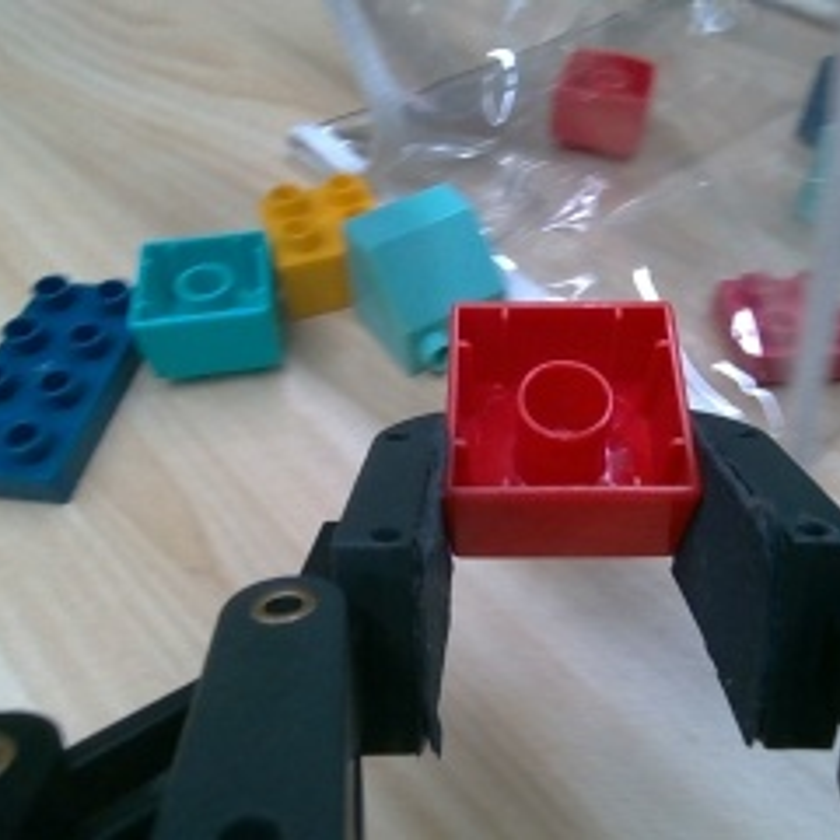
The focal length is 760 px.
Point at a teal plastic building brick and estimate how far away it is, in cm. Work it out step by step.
Position in the image: (201, 316)
Edges: (132, 314), (271, 297)
Size in the image = √((271 - 132)² + (314 - 297)²) = 140 px
Real size ≈ 3.3 cm
Distance from the camera = focal length × real size / size in the image = 760 × 3.3 / 140 = 17.9 cm
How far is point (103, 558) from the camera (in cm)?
16.2
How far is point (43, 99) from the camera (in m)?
0.282
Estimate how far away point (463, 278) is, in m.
0.192
